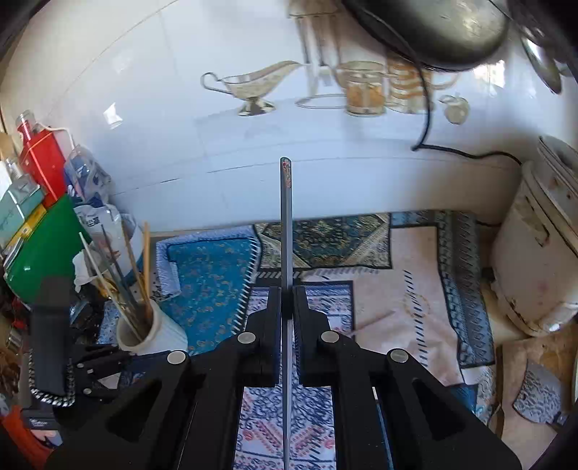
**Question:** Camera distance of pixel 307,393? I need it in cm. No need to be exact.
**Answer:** 25 cm

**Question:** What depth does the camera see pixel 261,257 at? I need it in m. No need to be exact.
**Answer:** 0.43 m

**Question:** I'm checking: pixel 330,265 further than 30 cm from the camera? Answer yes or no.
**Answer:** Yes

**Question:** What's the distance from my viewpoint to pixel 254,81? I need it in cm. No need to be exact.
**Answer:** 24 cm

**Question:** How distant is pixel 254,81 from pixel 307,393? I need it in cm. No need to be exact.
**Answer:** 42 cm

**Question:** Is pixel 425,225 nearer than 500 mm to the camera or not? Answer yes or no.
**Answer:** Yes

